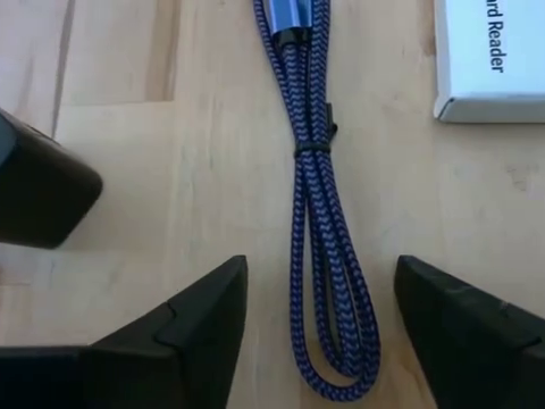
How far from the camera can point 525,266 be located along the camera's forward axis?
103 mm

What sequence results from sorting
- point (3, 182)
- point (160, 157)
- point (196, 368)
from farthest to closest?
point (160, 157), point (3, 182), point (196, 368)

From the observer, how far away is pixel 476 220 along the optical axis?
10.7cm

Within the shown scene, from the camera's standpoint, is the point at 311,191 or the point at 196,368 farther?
the point at 311,191

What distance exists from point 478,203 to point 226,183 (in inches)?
3.10

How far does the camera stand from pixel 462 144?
0.371 feet

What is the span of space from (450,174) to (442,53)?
3.9 centimetres

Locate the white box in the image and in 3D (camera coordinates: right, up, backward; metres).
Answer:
[543, 57], at (0.076, 0.041, -0.099)

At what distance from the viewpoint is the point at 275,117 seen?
0.124 m

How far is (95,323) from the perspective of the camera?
11.6 cm

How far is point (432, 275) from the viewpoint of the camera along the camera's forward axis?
8.8 centimetres

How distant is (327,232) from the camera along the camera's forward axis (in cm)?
10.3

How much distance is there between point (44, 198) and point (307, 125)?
7.9cm

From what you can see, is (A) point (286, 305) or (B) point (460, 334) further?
(A) point (286, 305)

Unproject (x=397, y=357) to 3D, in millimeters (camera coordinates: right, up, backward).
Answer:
(36, -43, -102)

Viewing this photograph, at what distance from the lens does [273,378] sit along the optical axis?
10.5 centimetres

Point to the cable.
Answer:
[315,227]

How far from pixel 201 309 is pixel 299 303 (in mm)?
41

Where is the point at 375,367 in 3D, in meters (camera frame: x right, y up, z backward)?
(0.027, -0.042, -0.093)
